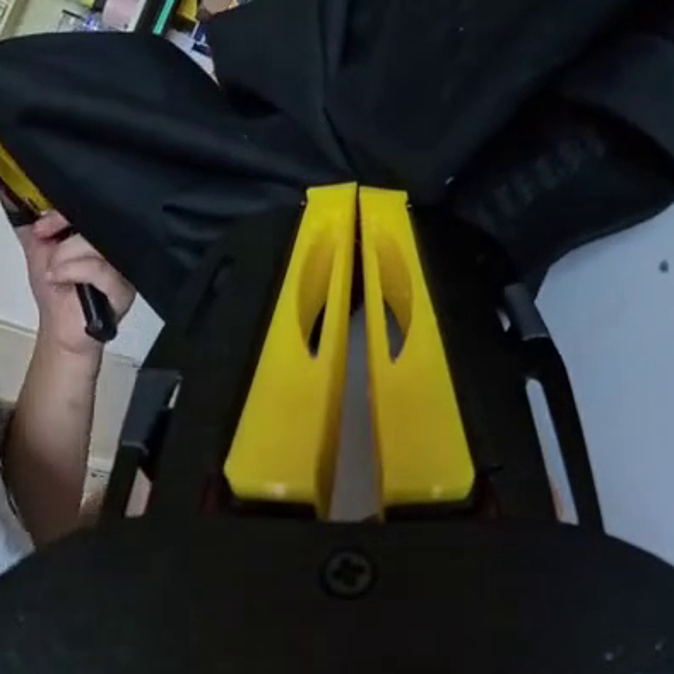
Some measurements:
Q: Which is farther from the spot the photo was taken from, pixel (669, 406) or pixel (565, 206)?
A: Pixel (565, 206)
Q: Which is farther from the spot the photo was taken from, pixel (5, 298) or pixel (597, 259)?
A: Pixel (5, 298)
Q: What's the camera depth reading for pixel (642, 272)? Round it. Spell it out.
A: Thirteen centimetres
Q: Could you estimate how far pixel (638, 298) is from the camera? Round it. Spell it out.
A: Thirteen centimetres
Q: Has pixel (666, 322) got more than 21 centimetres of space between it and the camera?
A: No
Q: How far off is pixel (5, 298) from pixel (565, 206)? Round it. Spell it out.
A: Three hundred forty-four centimetres
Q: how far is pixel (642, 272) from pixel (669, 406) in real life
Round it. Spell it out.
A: Four centimetres
